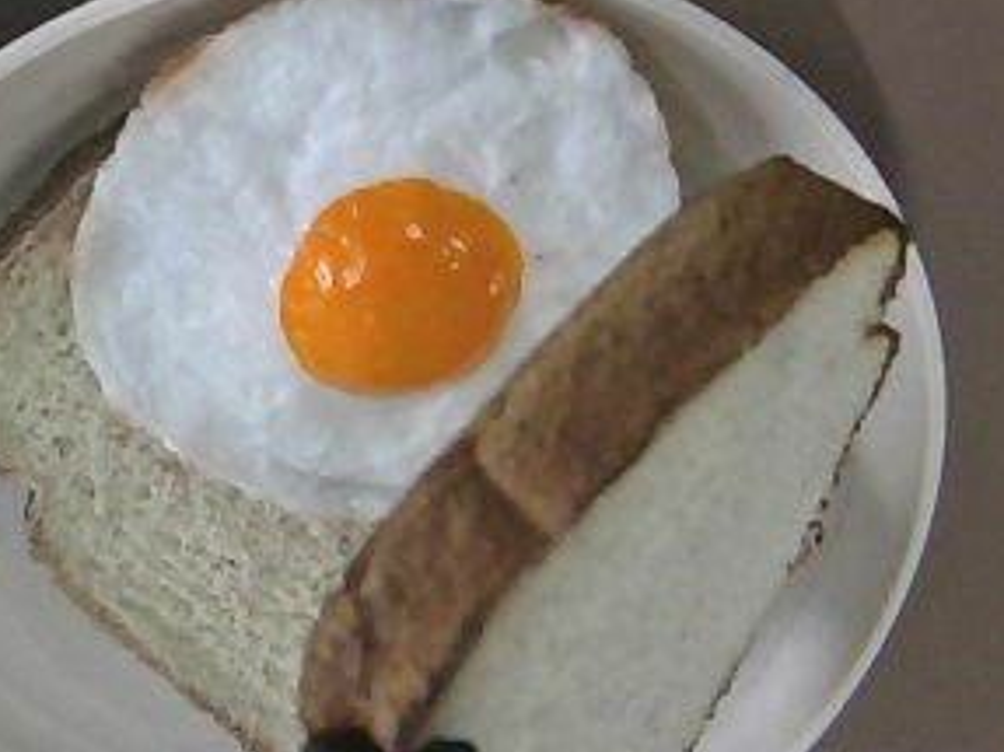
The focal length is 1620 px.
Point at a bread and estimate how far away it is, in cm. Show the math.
Location: (561, 599)
Edge pixels: (471, 739), (818, 176)
Size in pixels = sqrt((818 - 471)^2 + (739 - 176)^2) = 661 px
Physical size: about 7.0 cm
Distance = focal length * physical size / size in pixels = 1620 * 7.0 / 661 = 17.2 cm
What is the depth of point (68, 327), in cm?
24.9
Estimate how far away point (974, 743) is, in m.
0.336
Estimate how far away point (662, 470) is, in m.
0.163
